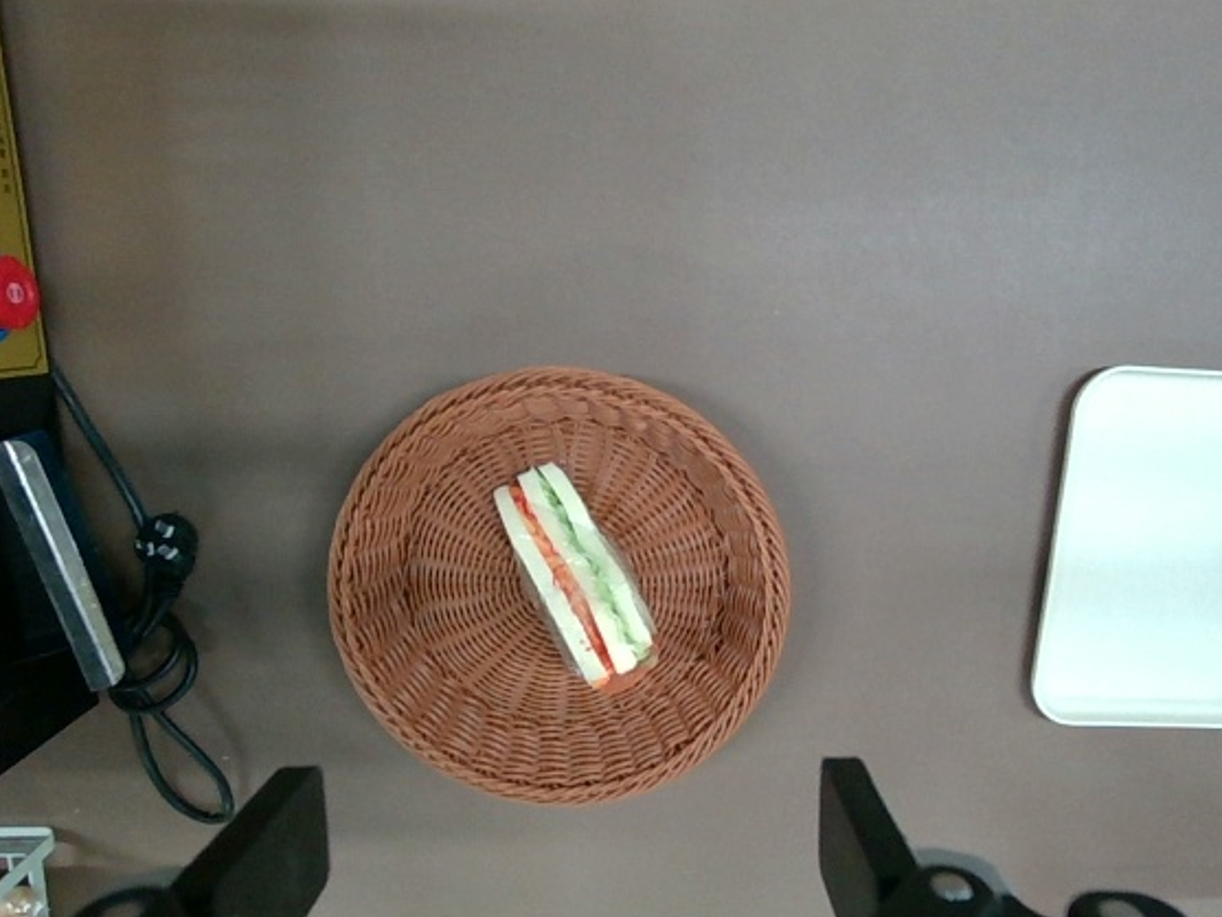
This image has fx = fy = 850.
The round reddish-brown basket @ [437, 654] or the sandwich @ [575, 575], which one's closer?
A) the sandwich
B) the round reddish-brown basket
A) the sandwich
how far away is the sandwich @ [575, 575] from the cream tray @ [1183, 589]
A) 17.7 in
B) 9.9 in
A) 17.7 in
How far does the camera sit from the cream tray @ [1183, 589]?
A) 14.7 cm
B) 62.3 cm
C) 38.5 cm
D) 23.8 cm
B) 62.3 cm
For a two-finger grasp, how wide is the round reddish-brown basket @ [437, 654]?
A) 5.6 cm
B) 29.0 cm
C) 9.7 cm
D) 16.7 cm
B) 29.0 cm
